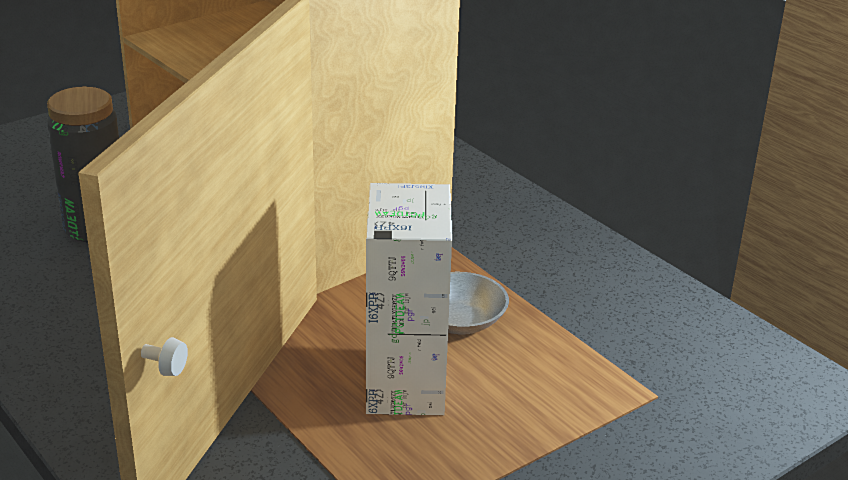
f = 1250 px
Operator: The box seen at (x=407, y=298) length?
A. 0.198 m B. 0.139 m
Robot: A
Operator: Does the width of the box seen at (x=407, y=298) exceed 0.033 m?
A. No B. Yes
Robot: B
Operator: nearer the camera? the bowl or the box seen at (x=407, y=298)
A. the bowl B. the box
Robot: B
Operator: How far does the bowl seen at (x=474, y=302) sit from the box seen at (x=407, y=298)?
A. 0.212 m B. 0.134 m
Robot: A
